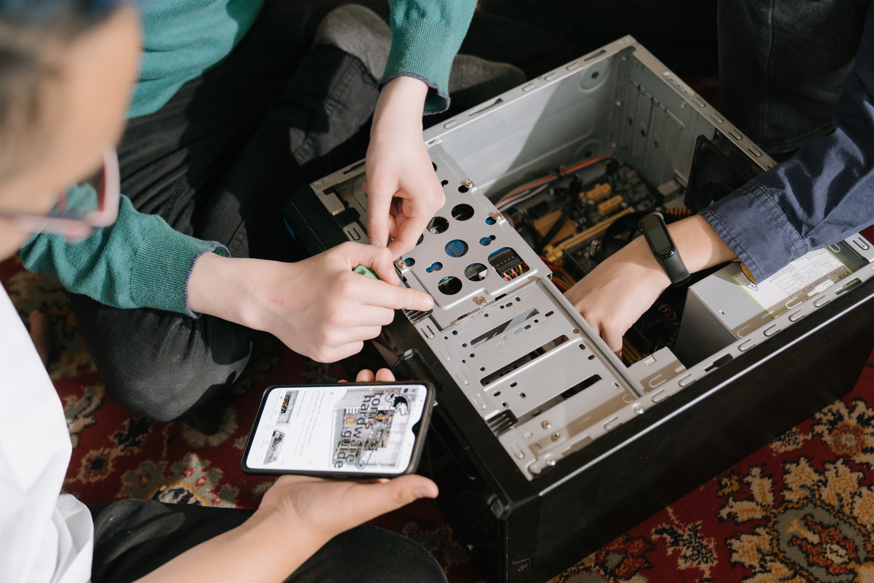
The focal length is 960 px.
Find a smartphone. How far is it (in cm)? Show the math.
Location: (339, 430)
Endpoints: (248, 439), (430, 418)
Span in the image = √((430 - 248)² + (439 - 418)²) = 183 px
Physical span ≈ 14.7 cm
Depth = focal length × physical span / span in the image = 960 × 14.7 / 183 = 77.1 cm
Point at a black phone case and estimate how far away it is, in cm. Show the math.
Location: (348, 475)
Endpoints: (243, 452), (430, 420)
Span in the image = √((430 - 243)² + (452 - 420)²) = 190 px
Physical span ≈ 14.6 cm
Depth = focal length × physical span / span in the image = 960 × 14.6 / 190 = 73.8 cm
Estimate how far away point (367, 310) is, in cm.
78.0
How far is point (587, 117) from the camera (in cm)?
103.3
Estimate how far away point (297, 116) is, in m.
1.016
